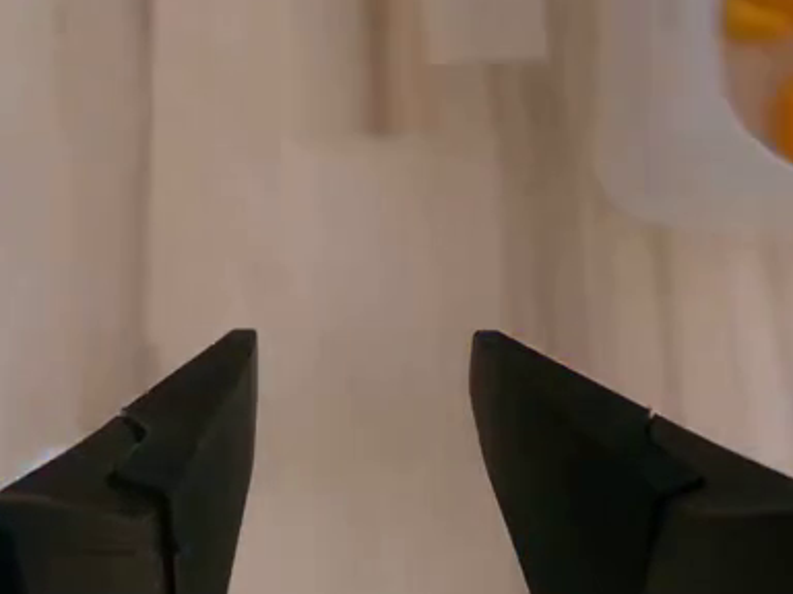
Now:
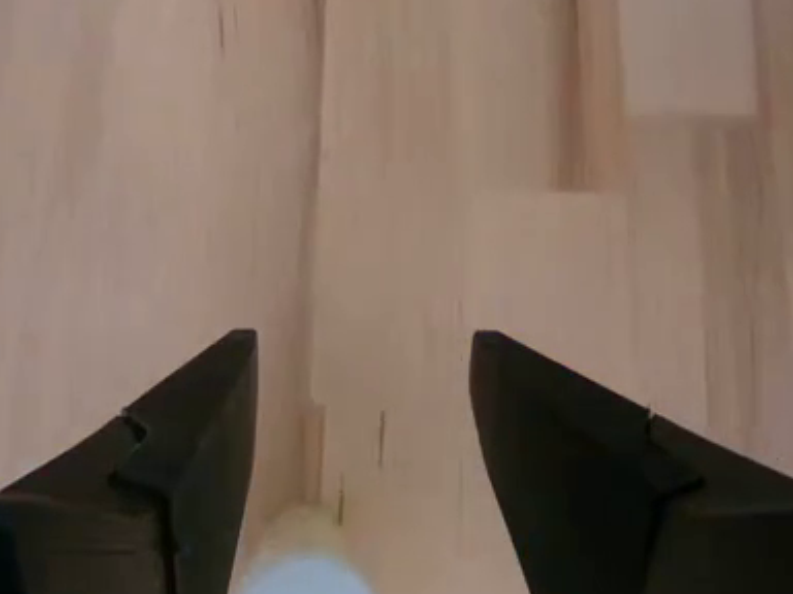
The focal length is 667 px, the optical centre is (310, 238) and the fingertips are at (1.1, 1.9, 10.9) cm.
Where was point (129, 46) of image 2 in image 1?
out of view
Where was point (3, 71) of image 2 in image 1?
out of view
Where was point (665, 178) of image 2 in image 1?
[466, 116]
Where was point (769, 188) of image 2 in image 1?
[561, 119]
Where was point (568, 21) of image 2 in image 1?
out of view
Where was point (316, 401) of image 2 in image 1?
[150, 342]
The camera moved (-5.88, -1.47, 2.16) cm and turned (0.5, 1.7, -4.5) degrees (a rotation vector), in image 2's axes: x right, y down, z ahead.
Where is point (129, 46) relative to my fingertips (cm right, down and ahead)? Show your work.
Same point in image 1: out of view, so can't triangulate
Depth ~ 20.6 cm
Right of the camera = (x - centre x) * depth / focal length = (129 - 310) * 20.6 / 667 = -5.6 cm
Down from the camera = (y - centre y) * depth / focal length = (46 - 238) * 20.6 / 667 = -5.9 cm
Offset = (right, down, depth) - fingertips = (-5.6, -5.9, 20.6) - (1.1, 1.9, 10.9) = (-6.7, -7.8, 9.7) cm
Between the fingers? no
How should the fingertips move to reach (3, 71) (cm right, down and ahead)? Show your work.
Same point in image 1: out of view, so can't triangulate
Depth ~ 20.4 cm
Right of the camera = (x - centre x) * depth / focal length = (3 - 310) * 20.4 / 667 = -9.4 cm
Down from the camera = (y - centre y) * depth / focal length = (71 - 238) * 20.4 / 667 = -5.1 cm
Offset = (right, down, depth) - fingertips = (-9.4, -5.1, 20.4) - (1.1, 1.9, 10.9) = (-10.5, -7.0, 9.5) cm
Between the fingers? no
